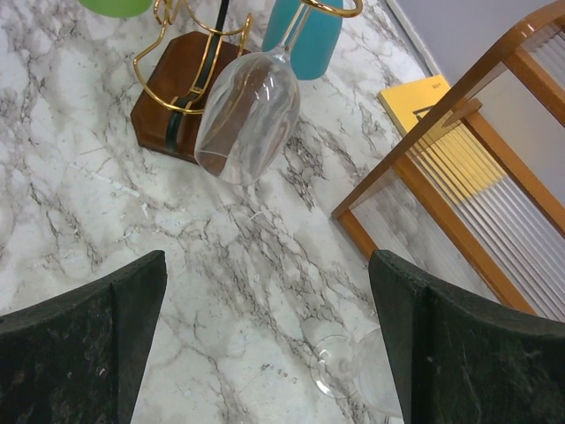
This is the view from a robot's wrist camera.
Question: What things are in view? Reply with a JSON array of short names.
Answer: ["clear hanging glass", "teal glass", "green object", "gold-coloured metal rack with wooden base", "flat yellow object", "wooden frame with ribbed clear panel", "clear glass lying down", "black gripper fingers", "marble-patterned surface"]

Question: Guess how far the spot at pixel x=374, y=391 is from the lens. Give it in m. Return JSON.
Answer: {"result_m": 0.260}

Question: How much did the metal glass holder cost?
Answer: Can't tell from the photo.

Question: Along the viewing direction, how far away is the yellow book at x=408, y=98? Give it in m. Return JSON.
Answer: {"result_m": 0.578}

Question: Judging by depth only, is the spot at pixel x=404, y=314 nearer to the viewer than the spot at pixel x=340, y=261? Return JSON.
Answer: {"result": true}

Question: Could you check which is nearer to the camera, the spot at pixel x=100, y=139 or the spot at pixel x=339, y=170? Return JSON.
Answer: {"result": "spot at pixel x=100, y=139"}

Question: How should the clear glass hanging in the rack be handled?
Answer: Grip it gently and slide it out of the rack slowly, since it may break easily.

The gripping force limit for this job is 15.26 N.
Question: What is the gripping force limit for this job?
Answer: 15.26 N

